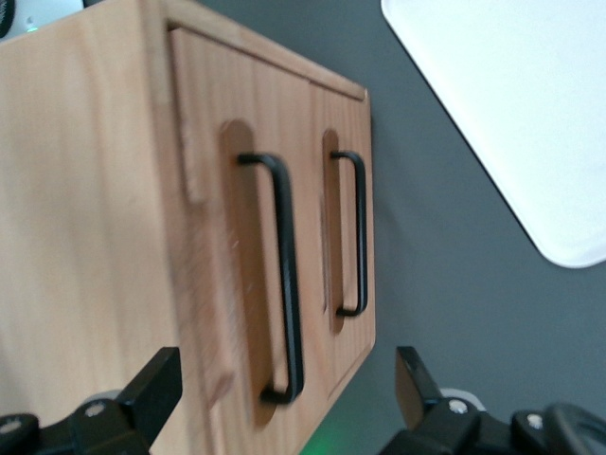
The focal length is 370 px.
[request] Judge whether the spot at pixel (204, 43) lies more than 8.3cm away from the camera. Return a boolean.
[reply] True
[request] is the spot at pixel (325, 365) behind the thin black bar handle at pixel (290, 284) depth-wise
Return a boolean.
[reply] True
